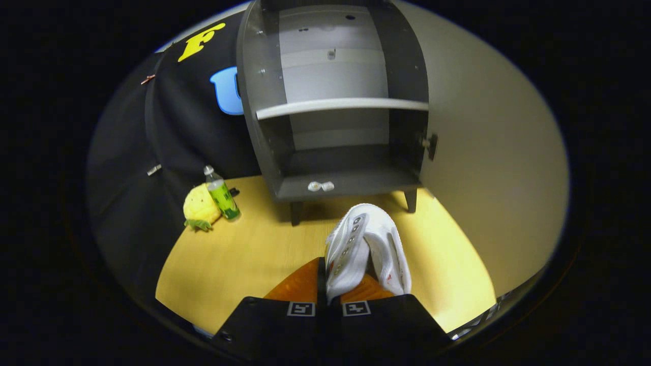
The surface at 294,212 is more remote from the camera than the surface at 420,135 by 12 cm.
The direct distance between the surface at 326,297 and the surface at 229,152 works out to 80 cm.
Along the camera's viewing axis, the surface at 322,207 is 52 cm out.
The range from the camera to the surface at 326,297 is 8 cm.
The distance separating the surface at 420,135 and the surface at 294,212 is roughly 39 cm.
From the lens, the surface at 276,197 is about 36 cm away.
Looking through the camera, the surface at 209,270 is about 31 cm away.
